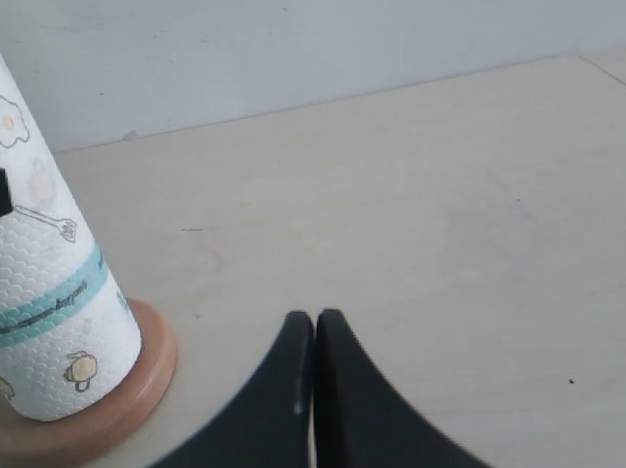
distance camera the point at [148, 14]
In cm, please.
Approximately 58.3 centimeters
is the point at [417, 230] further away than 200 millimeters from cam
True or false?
True
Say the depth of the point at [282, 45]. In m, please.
Approximately 0.614 meters
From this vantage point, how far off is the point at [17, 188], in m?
Approximately 0.234 meters
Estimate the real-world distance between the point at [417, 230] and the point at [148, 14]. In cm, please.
Approximately 40.8 centimeters
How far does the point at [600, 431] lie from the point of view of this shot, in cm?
Approximately 26.3 centimeters
